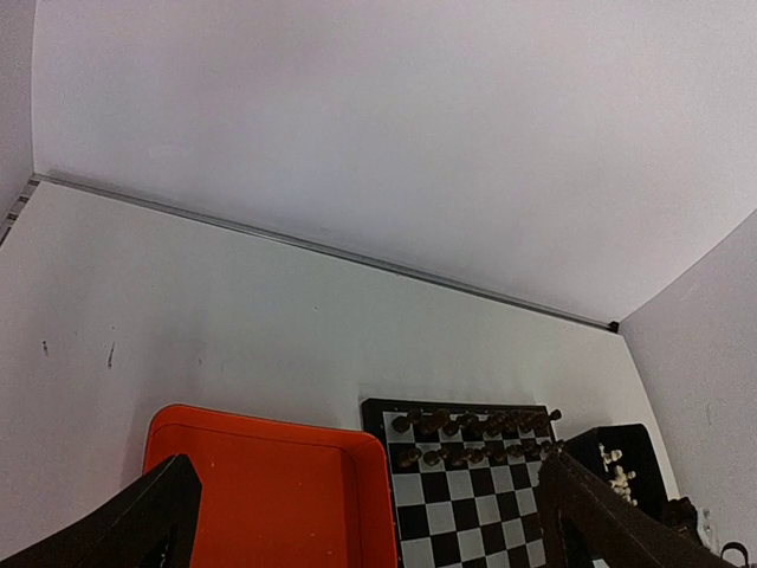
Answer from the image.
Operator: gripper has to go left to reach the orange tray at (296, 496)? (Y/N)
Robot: Y
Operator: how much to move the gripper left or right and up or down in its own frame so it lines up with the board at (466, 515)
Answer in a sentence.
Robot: The in-plane displacement from the gripper axis to the board at (466, 515) amounts to 99mm right and 275mm down.
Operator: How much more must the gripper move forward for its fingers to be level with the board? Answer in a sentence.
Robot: Depth-wise, along the approach, the board lies in front of the fingers by 151mm.
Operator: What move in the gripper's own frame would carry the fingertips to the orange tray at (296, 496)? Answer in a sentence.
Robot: The fingertips will meet the orange tray at (296, 496) after a gripper-frame move of 60mm left, 208mm down and 133mm forward.
